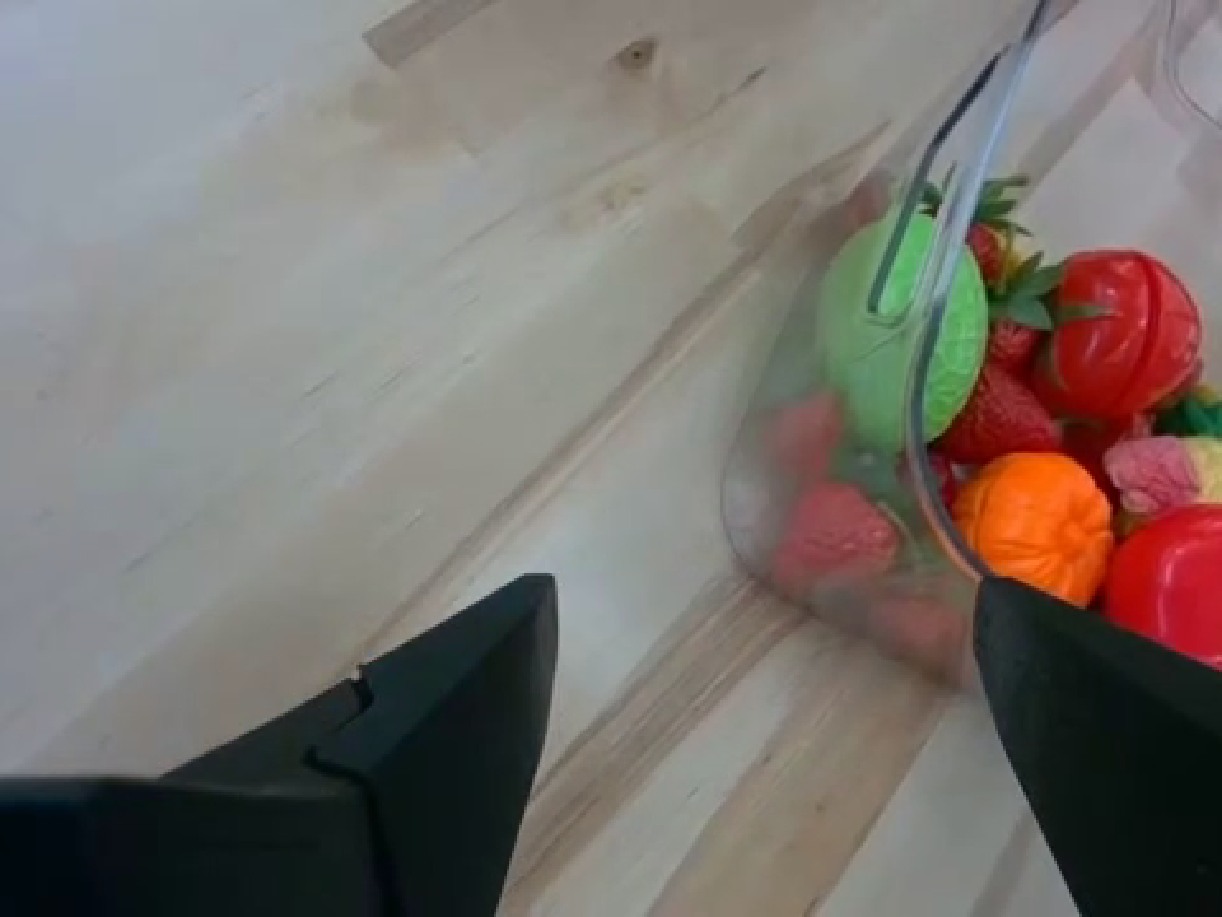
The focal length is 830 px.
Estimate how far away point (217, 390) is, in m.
0.196
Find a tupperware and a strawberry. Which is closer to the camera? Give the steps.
Tupperware: pixel (1108, 110), depth ≈ 34.5 cm
Strawberry: pixel (843, 538), depth ≈ 22.3 cm
Depths: 22.3 < 34.5
Closer: strawberry
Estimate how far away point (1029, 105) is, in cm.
32.6
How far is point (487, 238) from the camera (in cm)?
22.9
